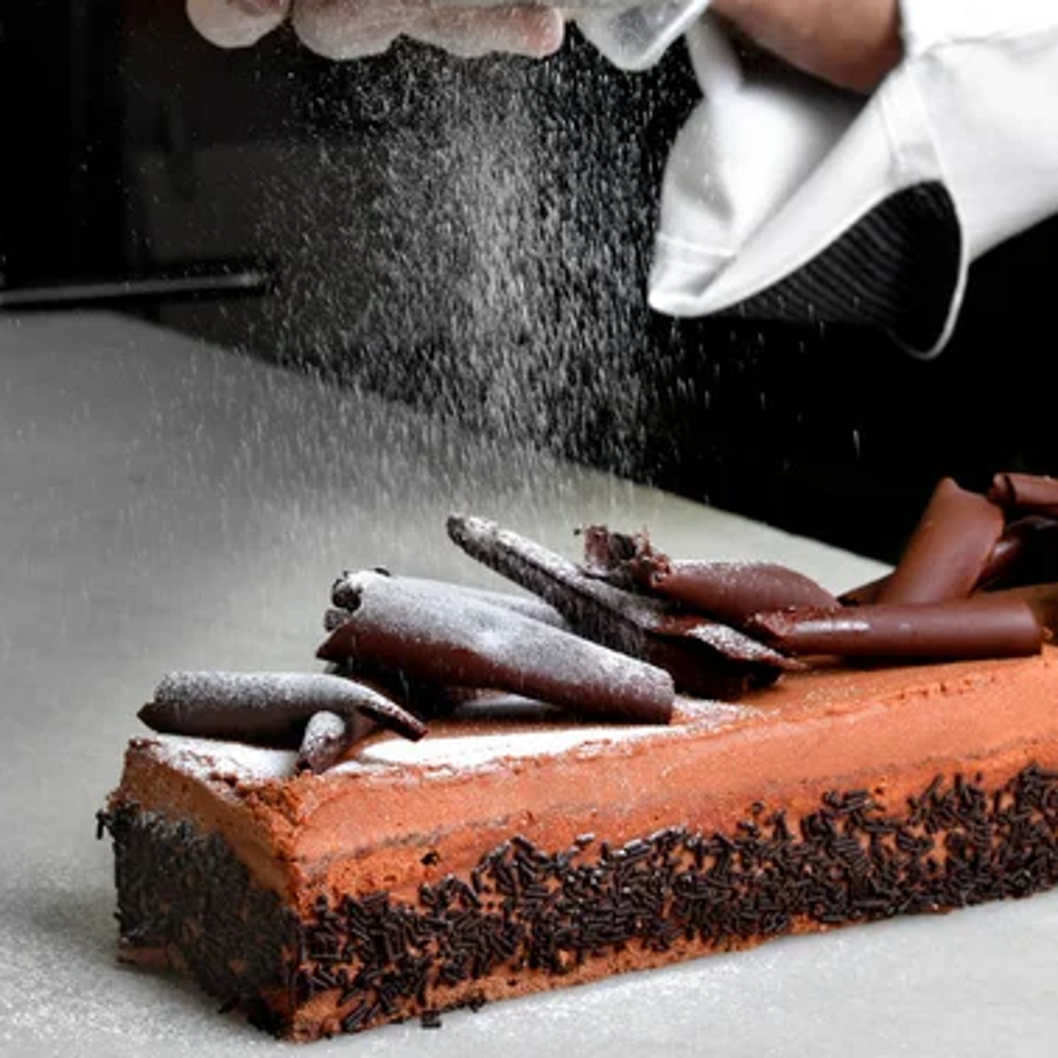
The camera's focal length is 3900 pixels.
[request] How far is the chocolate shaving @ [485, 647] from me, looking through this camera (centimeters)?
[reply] Roughly 88.1 cm.
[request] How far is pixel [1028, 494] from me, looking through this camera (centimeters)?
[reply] Roughly 99.9 cm.
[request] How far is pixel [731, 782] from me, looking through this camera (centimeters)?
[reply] Roughly 88.9 cm.
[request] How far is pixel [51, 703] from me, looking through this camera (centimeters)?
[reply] Roughly 104.9 cm.
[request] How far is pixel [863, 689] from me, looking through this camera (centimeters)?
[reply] Roughly 91.2 cm.
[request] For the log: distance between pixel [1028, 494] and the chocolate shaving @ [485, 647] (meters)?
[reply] roughly 0.184 m
